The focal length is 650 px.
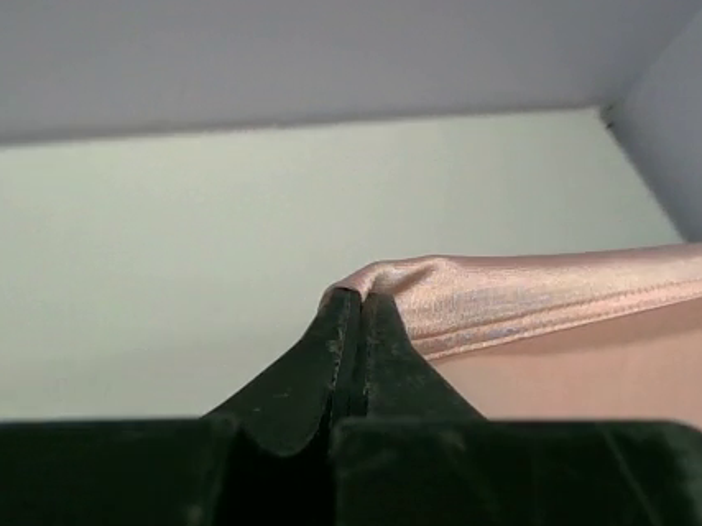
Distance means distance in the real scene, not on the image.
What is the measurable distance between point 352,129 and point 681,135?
0.49 meters

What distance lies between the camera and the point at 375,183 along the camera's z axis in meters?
0.73

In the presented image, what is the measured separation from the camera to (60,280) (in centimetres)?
56.7

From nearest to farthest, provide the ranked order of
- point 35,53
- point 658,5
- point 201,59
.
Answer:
point 35,53, point 201,59, point 658,5

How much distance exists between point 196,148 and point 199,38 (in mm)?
127

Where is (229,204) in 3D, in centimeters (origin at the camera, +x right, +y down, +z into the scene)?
(-12.3, -6.0, 66.0)

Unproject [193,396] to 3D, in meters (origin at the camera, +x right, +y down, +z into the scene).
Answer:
(-0.131, 0.111, 0.550)

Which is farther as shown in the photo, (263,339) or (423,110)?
(423,110)

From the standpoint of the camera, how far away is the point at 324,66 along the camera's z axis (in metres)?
0.69

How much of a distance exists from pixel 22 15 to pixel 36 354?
27.1 cm

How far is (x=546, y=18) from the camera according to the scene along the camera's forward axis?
74.2cm

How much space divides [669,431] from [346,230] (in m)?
0.66

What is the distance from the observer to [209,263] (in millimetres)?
619

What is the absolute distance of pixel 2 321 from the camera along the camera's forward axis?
0.54m

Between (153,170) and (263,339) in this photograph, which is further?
(153,170)

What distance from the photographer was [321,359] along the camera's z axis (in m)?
0.10

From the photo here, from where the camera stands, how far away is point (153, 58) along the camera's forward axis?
0.60m

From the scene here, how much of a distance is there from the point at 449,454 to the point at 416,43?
719mm

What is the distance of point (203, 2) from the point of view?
0.56m

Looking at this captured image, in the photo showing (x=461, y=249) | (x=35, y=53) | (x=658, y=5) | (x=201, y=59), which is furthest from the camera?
(x=658, y=5)

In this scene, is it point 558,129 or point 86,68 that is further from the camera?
point 558,129

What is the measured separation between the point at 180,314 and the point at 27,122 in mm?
235

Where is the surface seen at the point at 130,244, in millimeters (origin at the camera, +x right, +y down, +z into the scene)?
(-202, -18, 605)
